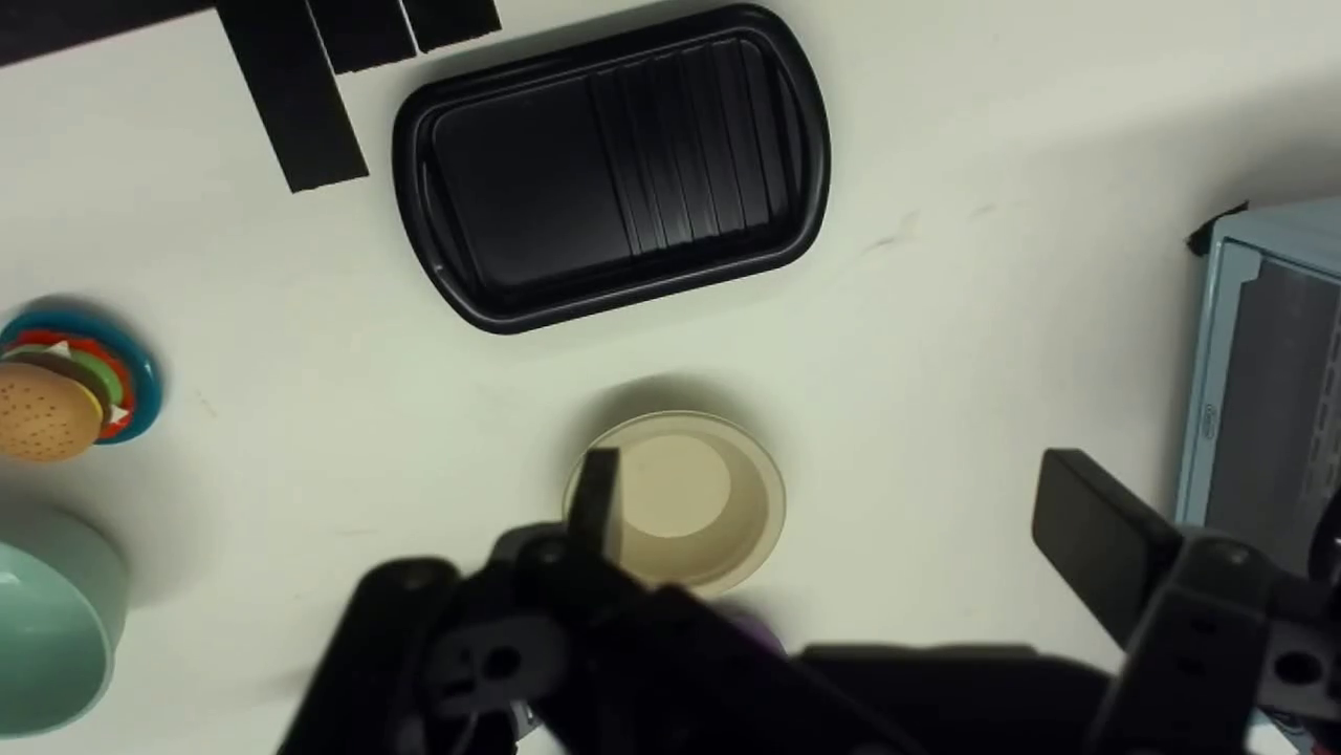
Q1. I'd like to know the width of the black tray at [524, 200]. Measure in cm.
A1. 15.6 centimeters

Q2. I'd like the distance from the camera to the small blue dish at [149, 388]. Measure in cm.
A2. 50.9 centimeters

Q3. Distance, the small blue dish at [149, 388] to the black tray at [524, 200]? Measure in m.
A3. 0.281 meters

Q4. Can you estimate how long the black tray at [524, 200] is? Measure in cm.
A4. 26.2 centimeters

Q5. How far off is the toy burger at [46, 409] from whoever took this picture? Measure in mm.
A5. 465 millimeters

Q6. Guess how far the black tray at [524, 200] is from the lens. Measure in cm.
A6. 48.4 centimeters

